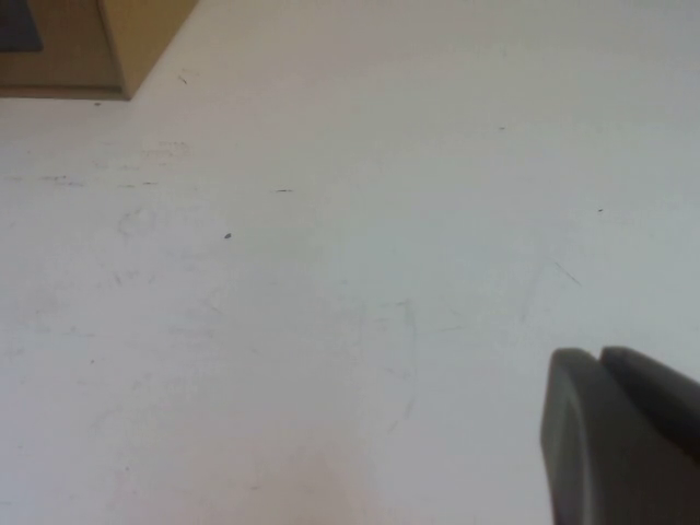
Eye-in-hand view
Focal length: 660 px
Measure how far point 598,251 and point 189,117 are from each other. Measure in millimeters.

268

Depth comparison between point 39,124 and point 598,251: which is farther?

point 39,124

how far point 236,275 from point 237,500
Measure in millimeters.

119

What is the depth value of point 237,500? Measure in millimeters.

237

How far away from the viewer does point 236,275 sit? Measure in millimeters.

324

